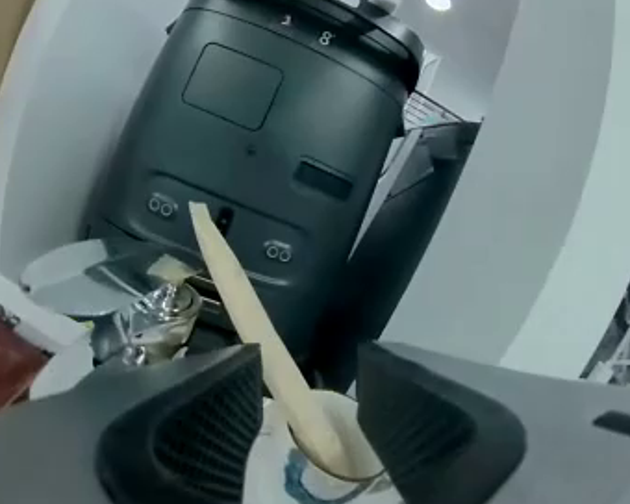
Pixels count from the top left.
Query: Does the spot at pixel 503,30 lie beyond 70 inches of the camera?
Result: yes
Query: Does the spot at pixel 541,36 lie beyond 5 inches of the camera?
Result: yes
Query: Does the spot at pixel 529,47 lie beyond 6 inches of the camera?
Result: yes
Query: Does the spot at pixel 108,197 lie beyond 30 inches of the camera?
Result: no
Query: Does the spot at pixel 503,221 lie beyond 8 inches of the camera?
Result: yes
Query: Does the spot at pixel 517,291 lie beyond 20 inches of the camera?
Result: no
